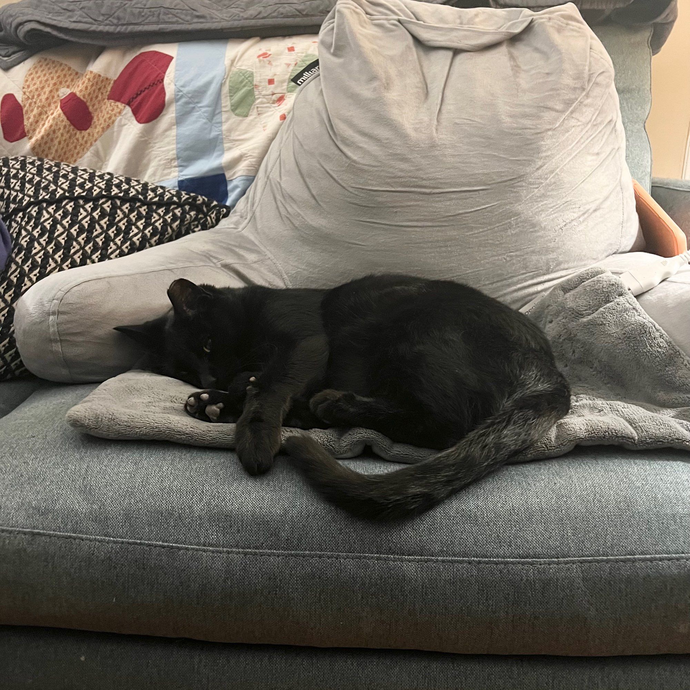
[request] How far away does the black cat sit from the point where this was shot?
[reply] ~835 millimeters.
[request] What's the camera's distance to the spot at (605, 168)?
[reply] ~976 millimeters.
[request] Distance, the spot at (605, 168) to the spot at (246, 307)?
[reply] ~453 millimeters.
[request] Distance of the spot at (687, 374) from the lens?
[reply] ~785 millimeters.
